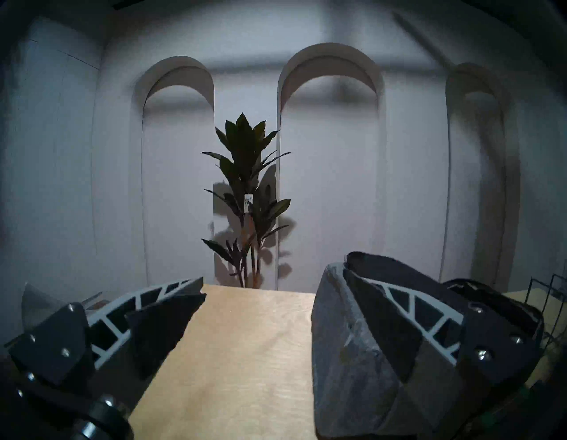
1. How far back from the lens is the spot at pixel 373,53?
1.42 m.
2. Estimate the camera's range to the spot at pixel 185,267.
1.95 m.
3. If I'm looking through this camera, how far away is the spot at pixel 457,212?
1.65 m.
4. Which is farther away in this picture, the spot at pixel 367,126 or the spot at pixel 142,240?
The spot at pixel 142,240.
